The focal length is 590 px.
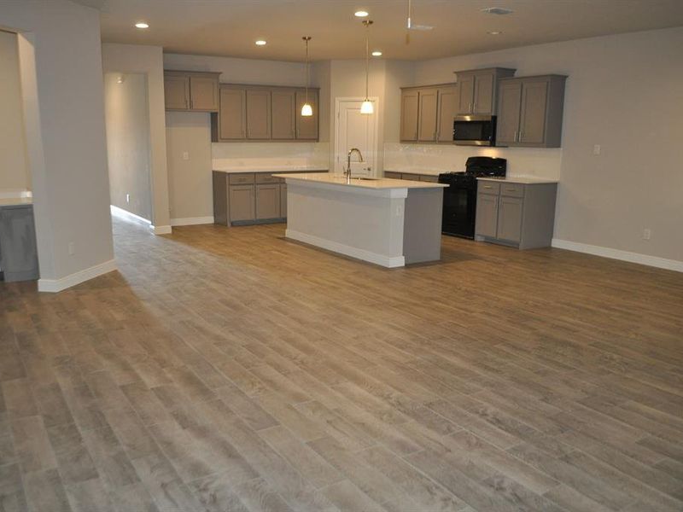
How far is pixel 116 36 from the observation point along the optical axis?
25.3 feet

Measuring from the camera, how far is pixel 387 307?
5.30 meters

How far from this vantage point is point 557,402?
11.3 feet

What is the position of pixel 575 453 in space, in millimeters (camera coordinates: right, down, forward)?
(1130, 957, 2879)

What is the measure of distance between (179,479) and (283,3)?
471 cm

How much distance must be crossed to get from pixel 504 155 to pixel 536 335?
4.97m

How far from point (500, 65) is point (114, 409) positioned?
7620 mm

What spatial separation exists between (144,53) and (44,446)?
7.07 metres

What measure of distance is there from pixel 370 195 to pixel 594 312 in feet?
9.33

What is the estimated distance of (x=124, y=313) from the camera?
5.02 m

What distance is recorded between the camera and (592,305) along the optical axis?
5498 millimetres

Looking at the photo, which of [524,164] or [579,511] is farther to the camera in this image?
[524,164]

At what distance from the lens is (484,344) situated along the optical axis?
4398mm

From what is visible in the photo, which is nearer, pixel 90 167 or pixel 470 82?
pixel 90 167

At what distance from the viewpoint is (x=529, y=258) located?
7.61 metres

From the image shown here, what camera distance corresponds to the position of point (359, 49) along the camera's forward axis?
8866 mm

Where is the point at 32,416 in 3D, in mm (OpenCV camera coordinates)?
(-1675, 867, 3169)

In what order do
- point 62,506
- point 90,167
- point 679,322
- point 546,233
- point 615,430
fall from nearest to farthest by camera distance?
point 62,506 → point 615,430 → point 679,322 → point 90,167 → point 546,233

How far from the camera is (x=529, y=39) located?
779 cm

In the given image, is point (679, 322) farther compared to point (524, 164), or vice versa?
point (524, 164)

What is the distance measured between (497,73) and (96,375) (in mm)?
7013

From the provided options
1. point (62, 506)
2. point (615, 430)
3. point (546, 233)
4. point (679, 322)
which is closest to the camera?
point (62, 506)

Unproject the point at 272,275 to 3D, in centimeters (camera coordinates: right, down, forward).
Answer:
(-75, 21, 646)
